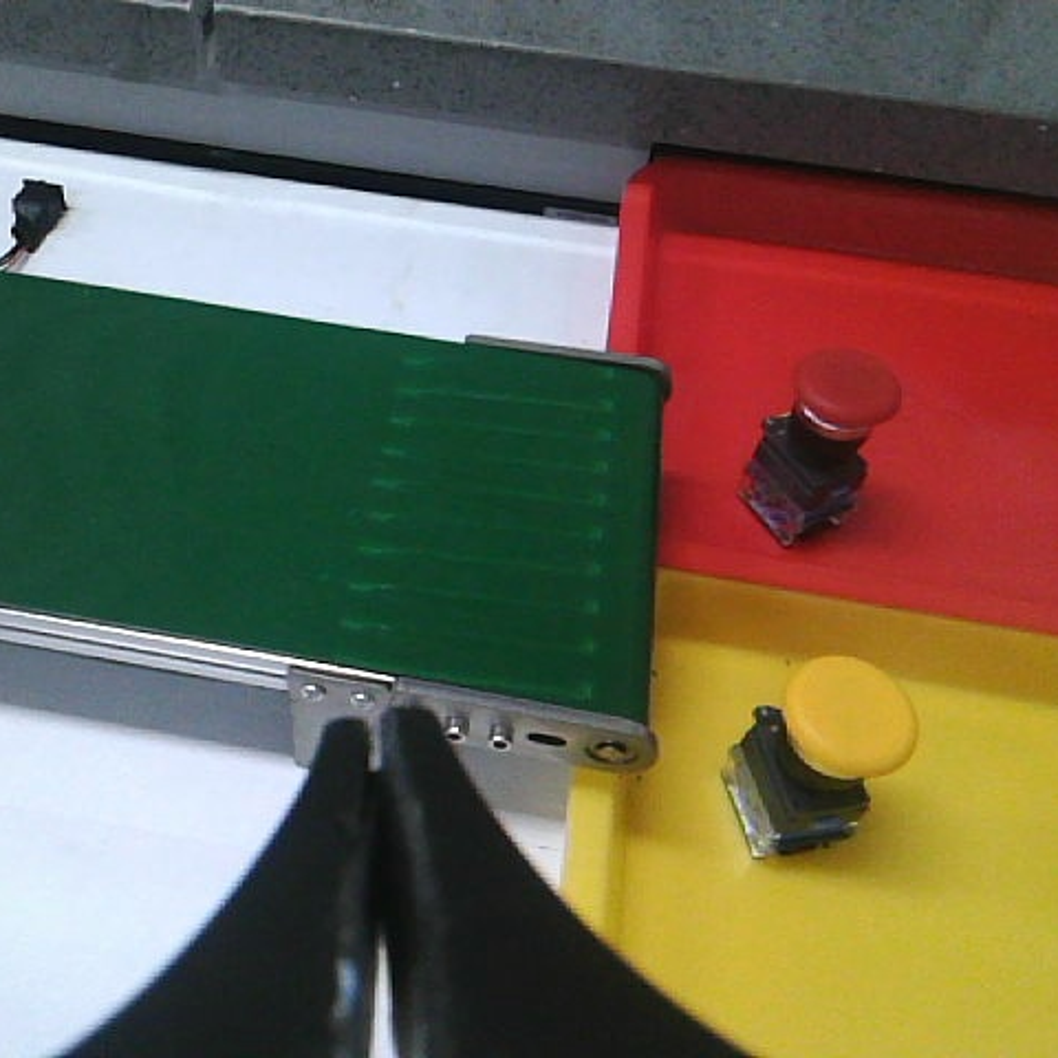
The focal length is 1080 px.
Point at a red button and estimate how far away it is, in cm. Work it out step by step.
Location: (849, 391)
Edges: (796, 391), (900, 391)
Size in the image = 900 − 796 = 104 px
Real size ≈ 3.6 cm
Depth = focal length × real size ÷ size in the image = 1080 × 3.6 ÷ 104 = 37.4 cm
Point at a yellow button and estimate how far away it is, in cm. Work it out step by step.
Location: (854, 728)
Edges: (785, 717), (915, 717)
Size in the image = 915 − 785 = 130 px
Real size ≈ 3.7 cm
Depth = focal length × real size ÷ size in the image = 1080 × 3.7 ÷ 130 = 30.7 cm
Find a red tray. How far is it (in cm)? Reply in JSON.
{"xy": [757, 265], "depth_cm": 54.7}
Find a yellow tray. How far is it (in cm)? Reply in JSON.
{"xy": [922, 937], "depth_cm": 35.1}
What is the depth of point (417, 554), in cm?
35.8
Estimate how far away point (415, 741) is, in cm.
10.4
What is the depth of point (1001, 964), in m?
0.346
